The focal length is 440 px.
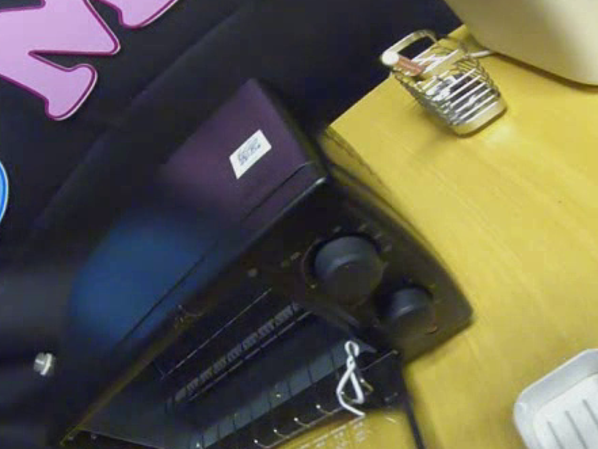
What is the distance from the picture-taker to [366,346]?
30.0 cm

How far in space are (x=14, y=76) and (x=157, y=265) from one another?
593mm

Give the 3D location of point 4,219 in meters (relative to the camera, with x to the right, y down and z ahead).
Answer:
(-0.541, -0.049, 0.711)

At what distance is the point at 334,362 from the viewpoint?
1.158 ft

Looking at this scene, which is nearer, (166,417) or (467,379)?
(467,379)

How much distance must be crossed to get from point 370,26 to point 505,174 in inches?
18.84

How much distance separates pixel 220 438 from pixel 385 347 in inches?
8.04

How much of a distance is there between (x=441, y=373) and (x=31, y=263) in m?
0.78

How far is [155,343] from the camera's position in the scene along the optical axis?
255mm

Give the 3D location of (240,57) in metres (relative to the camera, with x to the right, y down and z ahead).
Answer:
(-0.086, -0.330, 0.699)

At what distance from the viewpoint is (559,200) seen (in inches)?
13.09

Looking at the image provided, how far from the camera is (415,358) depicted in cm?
33.0

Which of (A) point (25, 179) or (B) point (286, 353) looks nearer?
(B) point (286, 353)

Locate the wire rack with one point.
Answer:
(254, 388)

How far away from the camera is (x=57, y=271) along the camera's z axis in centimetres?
78.6

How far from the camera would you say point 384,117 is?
0.62m

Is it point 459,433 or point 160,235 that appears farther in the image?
point 160,235

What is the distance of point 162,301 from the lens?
260mm

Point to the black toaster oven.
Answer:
[254,286]
